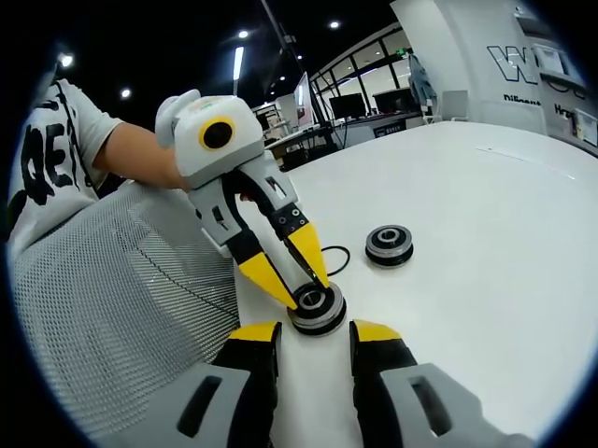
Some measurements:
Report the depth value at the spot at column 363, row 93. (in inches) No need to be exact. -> 130in
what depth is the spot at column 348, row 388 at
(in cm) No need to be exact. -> 8cm
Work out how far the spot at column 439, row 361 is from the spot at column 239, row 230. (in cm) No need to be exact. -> 16cm
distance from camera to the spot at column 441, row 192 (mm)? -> 225mm
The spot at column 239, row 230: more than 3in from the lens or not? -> Yep
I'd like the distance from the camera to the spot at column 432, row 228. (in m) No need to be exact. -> 0.18m
